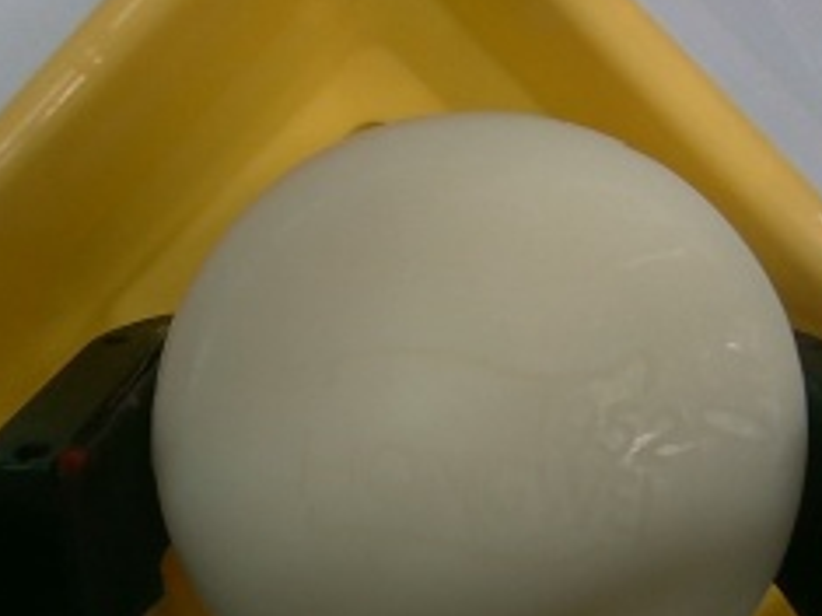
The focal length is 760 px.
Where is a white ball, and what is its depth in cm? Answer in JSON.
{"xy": [480, 421], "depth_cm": 6.6}
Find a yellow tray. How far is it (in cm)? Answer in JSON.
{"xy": [285, 33], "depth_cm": 10.0}
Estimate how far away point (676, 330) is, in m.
0.07
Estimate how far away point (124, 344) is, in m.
0.09
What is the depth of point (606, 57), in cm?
8.2
